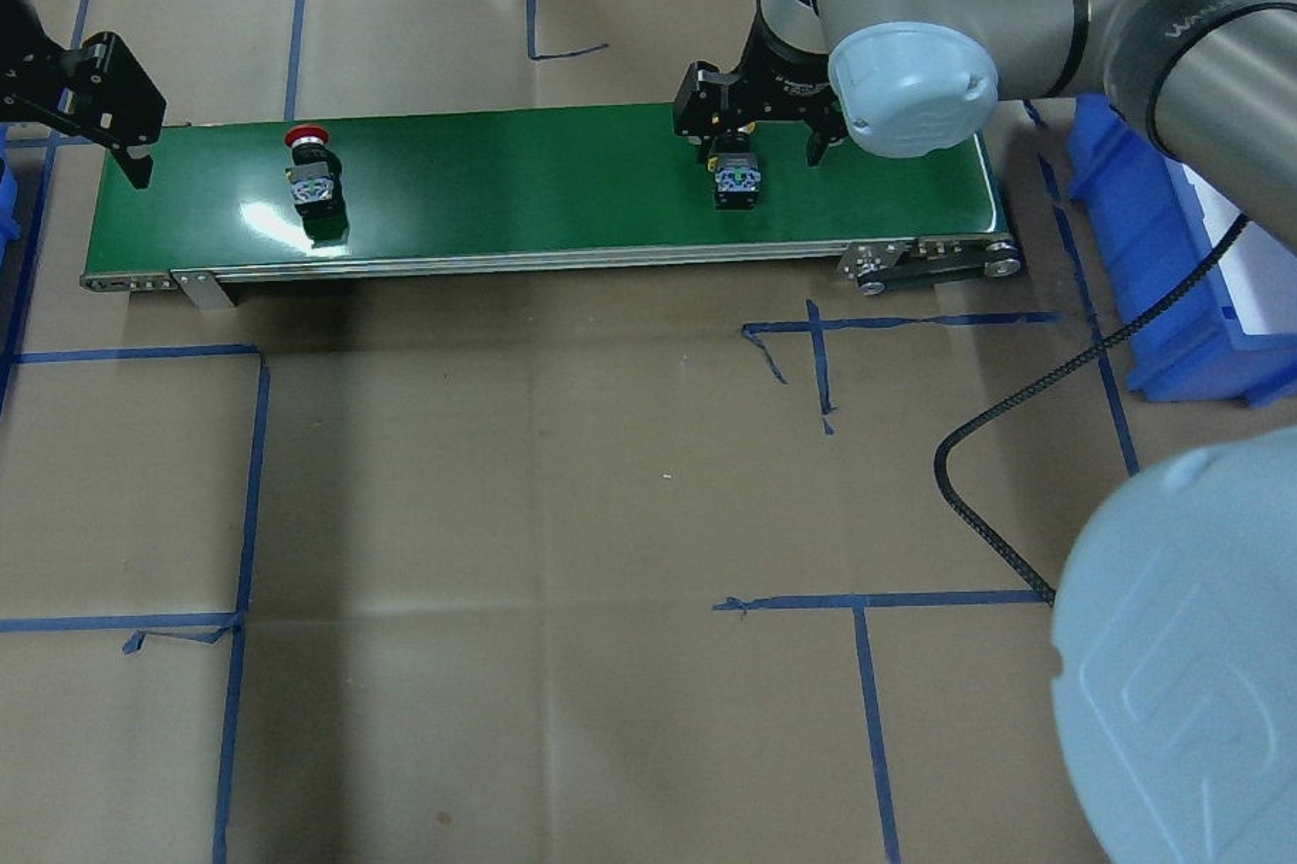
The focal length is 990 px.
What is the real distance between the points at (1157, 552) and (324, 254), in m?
0.71
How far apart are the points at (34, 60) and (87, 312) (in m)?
0.46
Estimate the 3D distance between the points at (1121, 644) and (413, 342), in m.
0.69
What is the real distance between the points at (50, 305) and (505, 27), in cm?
52.8
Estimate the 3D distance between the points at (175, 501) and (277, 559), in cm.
10.5
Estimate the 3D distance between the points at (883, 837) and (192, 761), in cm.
51.2
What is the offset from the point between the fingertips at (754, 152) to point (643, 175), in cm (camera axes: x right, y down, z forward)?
-8.5, 1.0, 4.9
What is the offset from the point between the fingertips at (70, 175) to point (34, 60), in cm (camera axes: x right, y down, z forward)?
2.7, -3.9, -10.0
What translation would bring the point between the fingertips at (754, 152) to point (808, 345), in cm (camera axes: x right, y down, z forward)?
5.8, 15.9, 4.6
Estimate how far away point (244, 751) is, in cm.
75.2
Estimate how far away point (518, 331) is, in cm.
88.9
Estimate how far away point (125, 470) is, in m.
0.86
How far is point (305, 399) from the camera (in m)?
0.87
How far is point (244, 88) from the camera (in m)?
1.03
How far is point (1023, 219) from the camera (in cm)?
90.6
